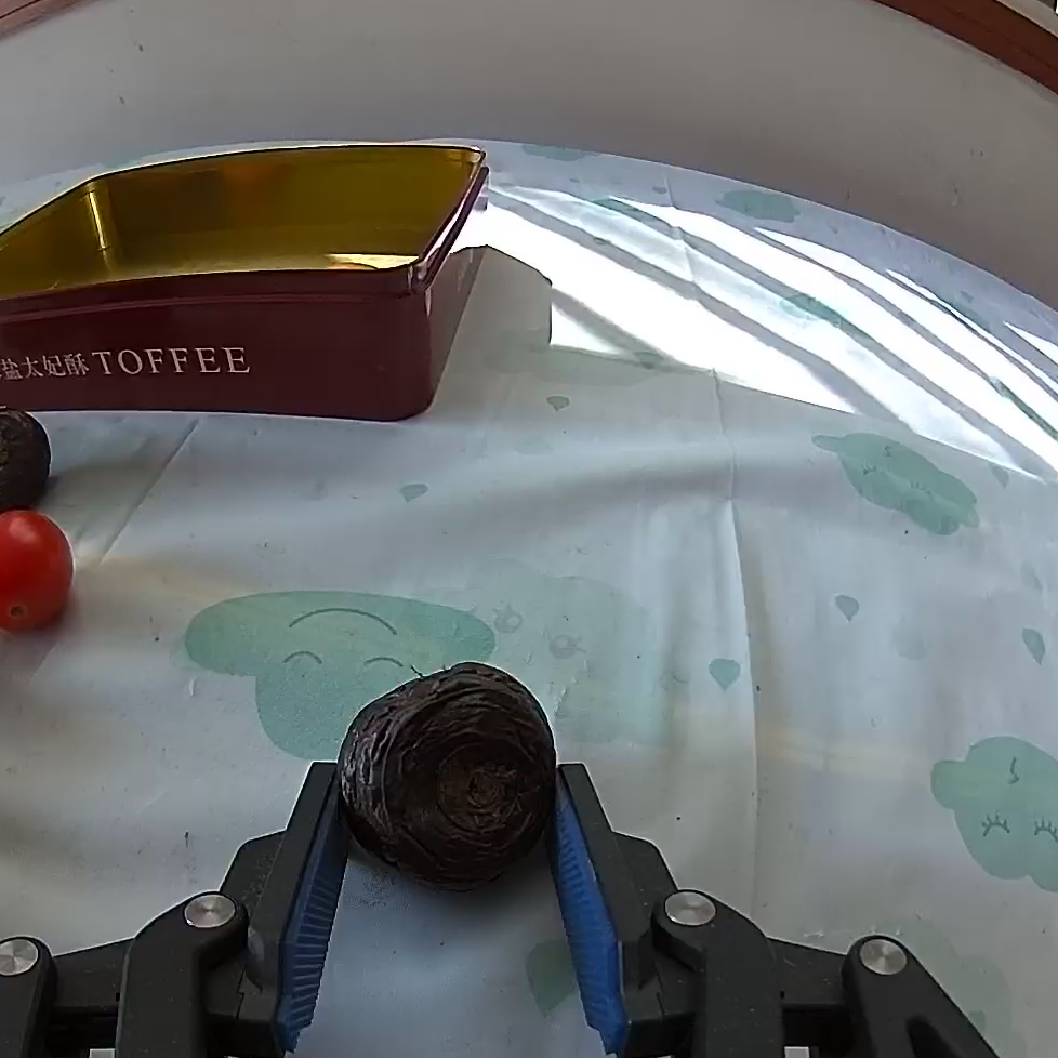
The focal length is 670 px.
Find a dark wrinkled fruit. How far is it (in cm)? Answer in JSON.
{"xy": [447, 788], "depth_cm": 10.5}
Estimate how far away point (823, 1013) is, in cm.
6.1
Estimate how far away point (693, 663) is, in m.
0.15
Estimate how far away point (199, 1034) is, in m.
0.06
